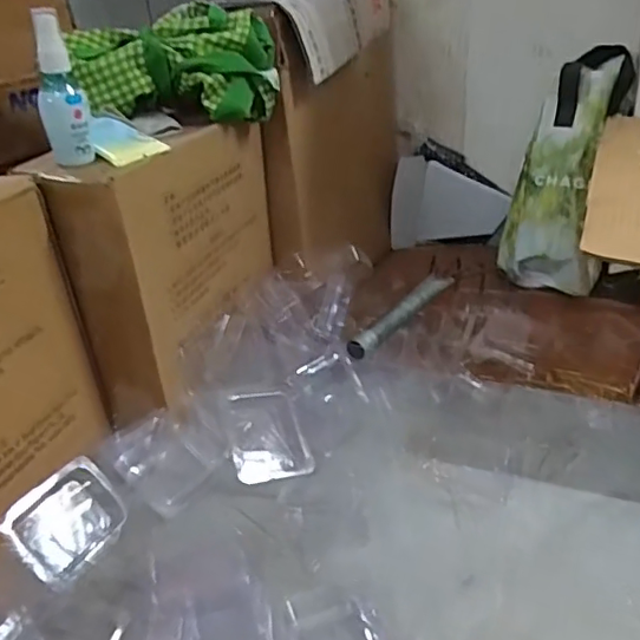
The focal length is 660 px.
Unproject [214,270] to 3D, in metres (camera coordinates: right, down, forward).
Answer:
(-0.114, -0.053, 0.719)

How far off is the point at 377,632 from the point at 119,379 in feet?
1.11

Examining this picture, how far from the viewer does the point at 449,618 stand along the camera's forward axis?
1.547 feet

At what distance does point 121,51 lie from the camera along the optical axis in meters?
0.66

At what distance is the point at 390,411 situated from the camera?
2.145ft

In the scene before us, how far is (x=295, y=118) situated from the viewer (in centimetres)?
78.0

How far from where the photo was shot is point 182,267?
0.65 m

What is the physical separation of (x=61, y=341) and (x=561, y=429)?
48.1 cm

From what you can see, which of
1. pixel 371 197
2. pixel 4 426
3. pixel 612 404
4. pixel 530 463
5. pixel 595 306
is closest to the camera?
pixel 4 426

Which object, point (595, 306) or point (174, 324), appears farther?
point (595, 306)

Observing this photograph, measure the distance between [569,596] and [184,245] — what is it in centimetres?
45.8

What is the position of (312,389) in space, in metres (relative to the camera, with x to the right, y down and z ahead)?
(-0.008, 0.068, 0.651)

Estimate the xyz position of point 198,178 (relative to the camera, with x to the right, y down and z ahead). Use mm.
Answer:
(-120, -140, 663)

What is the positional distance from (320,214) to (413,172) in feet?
0.77

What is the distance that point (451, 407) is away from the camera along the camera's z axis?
26.55 inches

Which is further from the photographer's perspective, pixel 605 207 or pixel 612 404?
pixel 612 404

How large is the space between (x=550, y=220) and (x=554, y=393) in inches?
10.85

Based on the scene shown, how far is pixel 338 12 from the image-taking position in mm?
800

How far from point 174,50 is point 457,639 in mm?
586

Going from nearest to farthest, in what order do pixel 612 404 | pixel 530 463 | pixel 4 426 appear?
pixel 4 426 → pixel 530 463 → pixel 612 404

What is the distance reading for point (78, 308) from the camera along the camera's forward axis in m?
0.61

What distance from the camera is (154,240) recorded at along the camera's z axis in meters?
0.60

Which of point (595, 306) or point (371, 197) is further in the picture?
point (371, 197)
